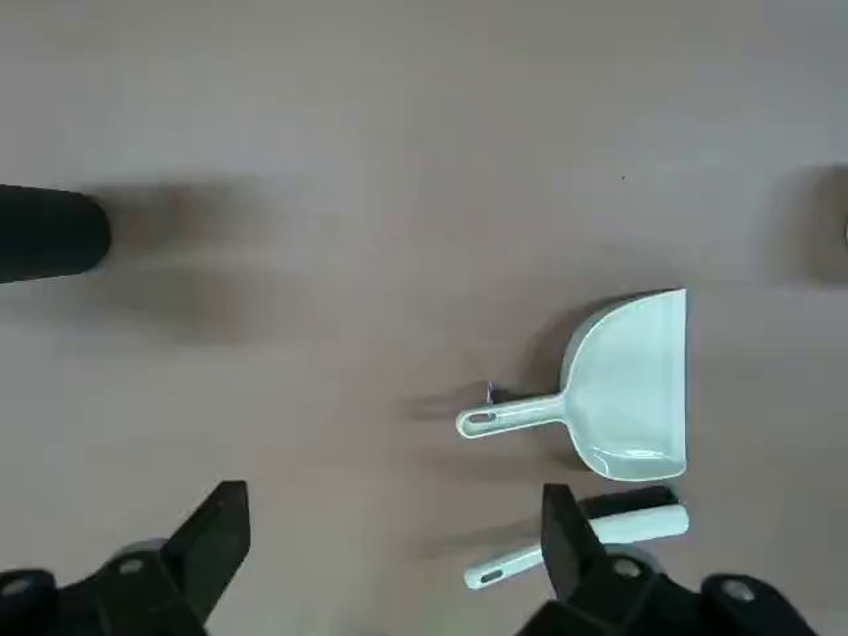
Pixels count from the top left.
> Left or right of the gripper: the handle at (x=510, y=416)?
right
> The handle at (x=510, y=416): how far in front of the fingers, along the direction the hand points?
around 42 centimeters
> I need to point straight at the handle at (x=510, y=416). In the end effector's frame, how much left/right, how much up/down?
right 10 centimeters, then down 11 centimeters
